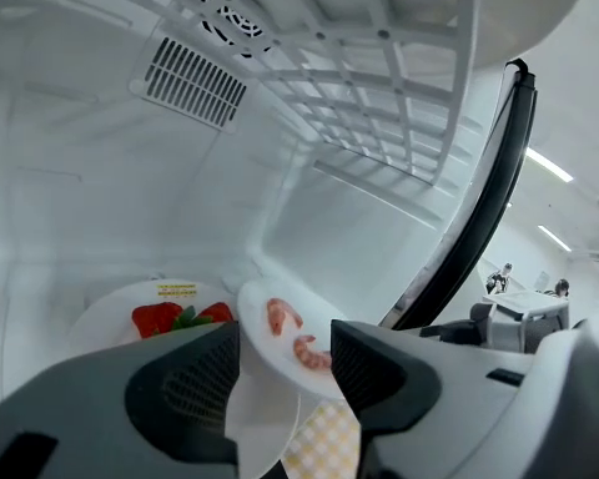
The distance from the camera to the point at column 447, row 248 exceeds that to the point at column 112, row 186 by 8.3 cm.
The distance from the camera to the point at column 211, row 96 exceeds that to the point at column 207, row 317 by 2.2 cm.
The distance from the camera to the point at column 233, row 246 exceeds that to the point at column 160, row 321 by 16.7 cm.
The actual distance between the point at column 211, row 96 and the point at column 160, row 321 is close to 18.4 cm.
